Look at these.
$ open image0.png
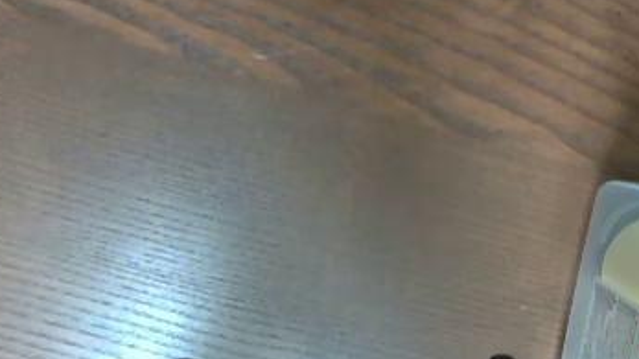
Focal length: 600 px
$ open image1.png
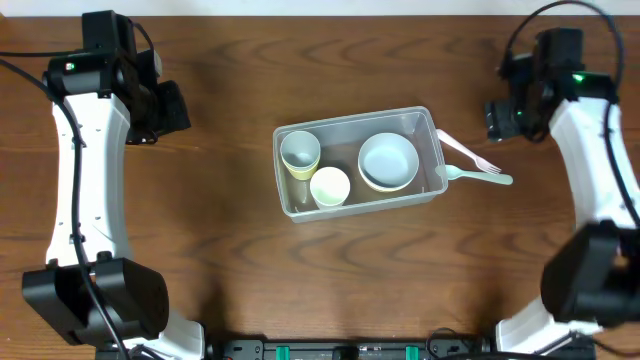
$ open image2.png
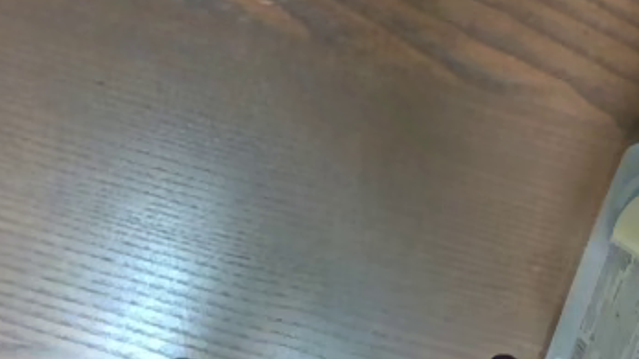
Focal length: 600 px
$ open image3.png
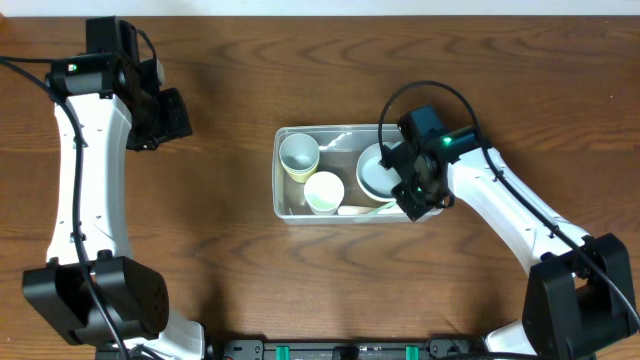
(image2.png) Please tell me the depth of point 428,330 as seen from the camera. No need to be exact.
about 0.32 m
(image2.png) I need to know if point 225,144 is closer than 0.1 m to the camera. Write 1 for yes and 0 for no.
0
